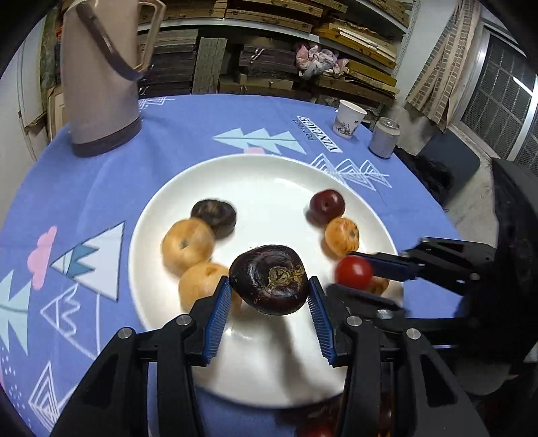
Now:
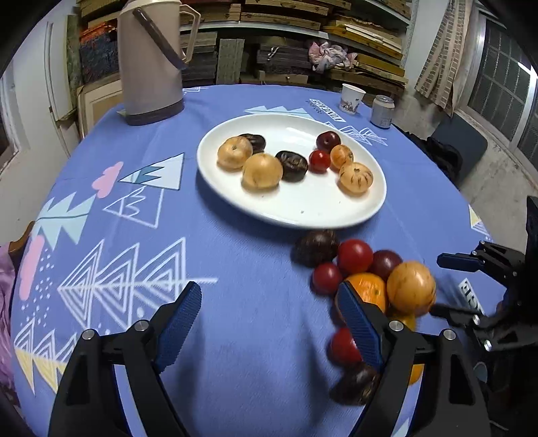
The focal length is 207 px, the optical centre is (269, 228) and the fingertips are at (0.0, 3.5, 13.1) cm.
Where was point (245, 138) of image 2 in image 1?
[202, 220]
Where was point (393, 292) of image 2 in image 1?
out of view
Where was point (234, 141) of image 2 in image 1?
[183, 229]
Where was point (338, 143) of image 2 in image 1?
[340, 211]
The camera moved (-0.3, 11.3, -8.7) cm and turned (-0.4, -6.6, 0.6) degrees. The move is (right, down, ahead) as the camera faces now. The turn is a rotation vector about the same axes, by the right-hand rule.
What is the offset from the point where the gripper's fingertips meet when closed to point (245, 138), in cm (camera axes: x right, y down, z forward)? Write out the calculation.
Same point in image 1: (202, 220)
Lens distortion: too large to triangulate
Depth ~ 24.9 cm
Right of the camera ~ -3.2 cm
Down from the camera ~ -11.7 cm
From the fingertips = (right, down, depth) - fingertips = (-3.2, -11.7, 24.9) - (0.0, 3.5, 13.1) = (-3.2, -15.2, 11.8) cm
If I closed now, would that point be between the fingertips? no
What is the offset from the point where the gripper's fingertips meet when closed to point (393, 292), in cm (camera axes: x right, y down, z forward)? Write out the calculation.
Same point in image 1: out of view, so can't triangulate
Depth ~ 13.1 cm
Right of the camera ~ 9.4 cm
Down from the camera ~ 4.8 cm
From the fingertips = (right, down, depth) - fingertips = (9.4, 4.8, 13.1) - (0.0, 3.5, 13.1) = (9.4, 1.3, 0.0) cm
If I closed now, would that point be between the fingertips? no
